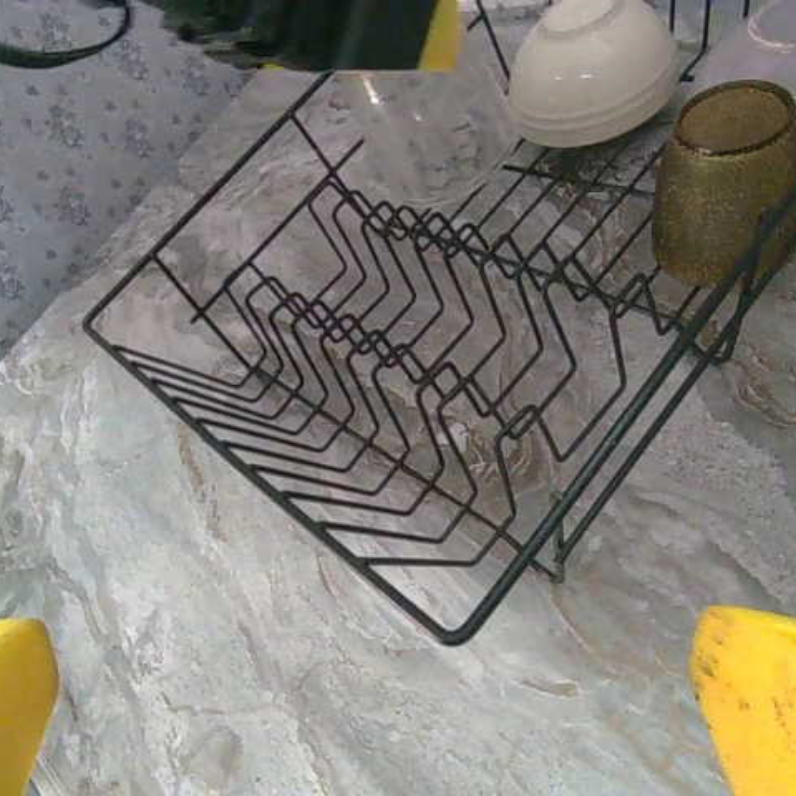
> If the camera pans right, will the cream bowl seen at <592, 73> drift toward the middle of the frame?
yes
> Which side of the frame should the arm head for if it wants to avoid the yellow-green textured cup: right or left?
left
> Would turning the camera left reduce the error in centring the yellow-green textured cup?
no
